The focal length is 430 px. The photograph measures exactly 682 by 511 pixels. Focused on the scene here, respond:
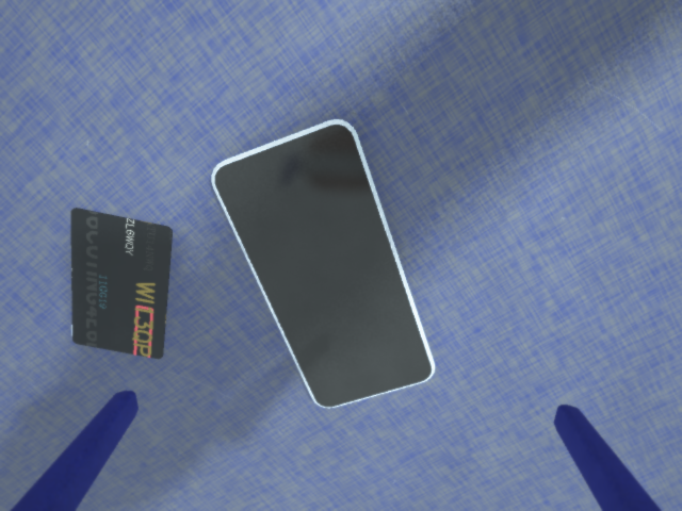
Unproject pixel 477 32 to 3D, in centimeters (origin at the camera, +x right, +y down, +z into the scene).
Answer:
(6.3, -10.2, 19.8)

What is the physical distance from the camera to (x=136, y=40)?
0.660ft

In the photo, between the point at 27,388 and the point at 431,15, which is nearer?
the point at 431,15

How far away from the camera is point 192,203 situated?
0.23 meters

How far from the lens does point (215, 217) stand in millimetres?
231

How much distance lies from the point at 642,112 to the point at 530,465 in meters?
0.23

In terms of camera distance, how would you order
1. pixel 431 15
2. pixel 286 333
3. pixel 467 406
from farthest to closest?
pixel 467 406
pixel 286 333
pixel 431 15

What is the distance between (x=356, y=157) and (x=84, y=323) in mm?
186

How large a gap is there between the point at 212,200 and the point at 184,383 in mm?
121

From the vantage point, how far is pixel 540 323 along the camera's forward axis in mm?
251

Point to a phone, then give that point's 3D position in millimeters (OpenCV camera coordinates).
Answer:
(326, 263), at (-8, 4, 231)

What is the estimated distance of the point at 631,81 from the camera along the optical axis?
0.20 meters

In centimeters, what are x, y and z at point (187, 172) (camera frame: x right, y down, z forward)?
(-7.9, -4.3, 22.3)

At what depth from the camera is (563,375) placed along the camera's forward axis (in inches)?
10.36

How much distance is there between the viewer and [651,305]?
24.5 cm

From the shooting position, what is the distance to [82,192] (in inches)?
8.95

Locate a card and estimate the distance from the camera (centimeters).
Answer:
(119,282), 24.5 centimeters

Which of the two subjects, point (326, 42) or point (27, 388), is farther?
point (27, 388)

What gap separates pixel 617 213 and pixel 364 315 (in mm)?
144
